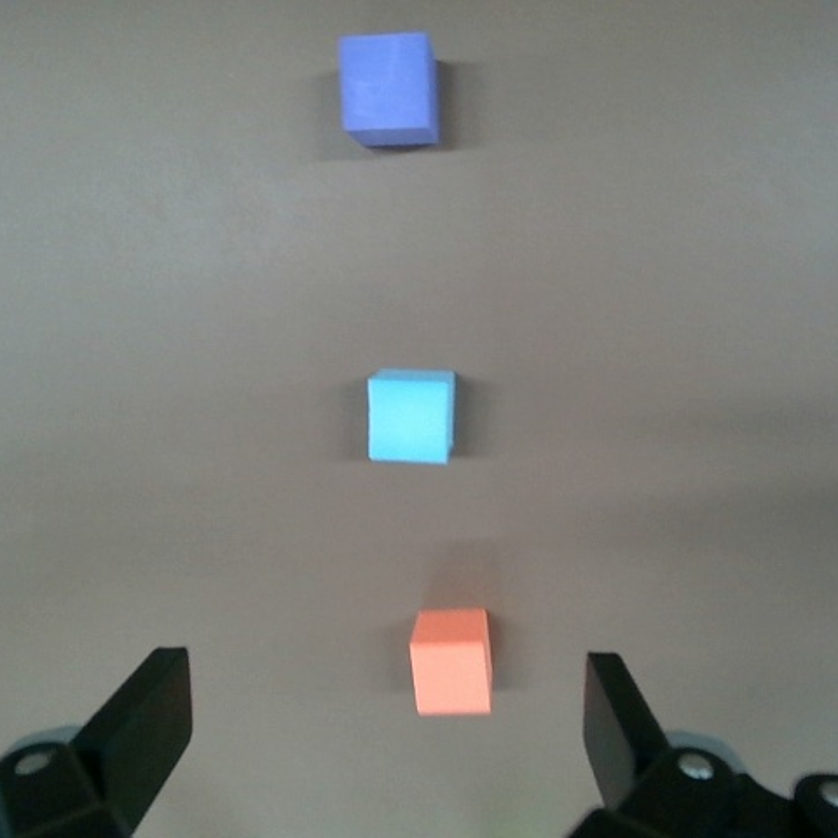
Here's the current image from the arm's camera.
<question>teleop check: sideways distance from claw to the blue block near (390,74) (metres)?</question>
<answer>left 0.02 metres</answer>
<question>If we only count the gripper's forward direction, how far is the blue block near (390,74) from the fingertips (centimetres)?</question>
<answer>about 32 centimetres</answer>
